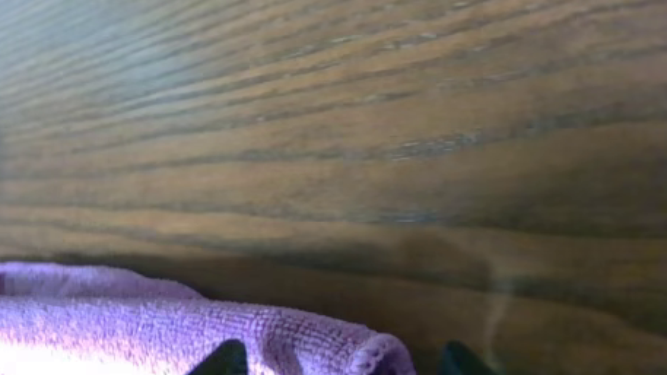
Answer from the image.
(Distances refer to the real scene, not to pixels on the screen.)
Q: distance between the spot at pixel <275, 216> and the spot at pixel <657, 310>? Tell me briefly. Somewhere around 10.0 cm.
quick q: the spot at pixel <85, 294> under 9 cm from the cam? No
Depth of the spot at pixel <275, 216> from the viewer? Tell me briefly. Maybe 14.7 cm.
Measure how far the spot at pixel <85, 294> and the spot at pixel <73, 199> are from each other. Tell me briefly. Just about 5.5 cm.
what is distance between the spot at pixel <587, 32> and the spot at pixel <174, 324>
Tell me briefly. 12.2 cm
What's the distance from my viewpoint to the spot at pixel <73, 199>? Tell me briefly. Estimated at 20.6 cm.
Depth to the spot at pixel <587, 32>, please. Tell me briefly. Roughly 11.0 cm.
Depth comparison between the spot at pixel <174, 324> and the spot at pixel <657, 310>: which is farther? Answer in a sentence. That's the spot at pixel <174, 324>.
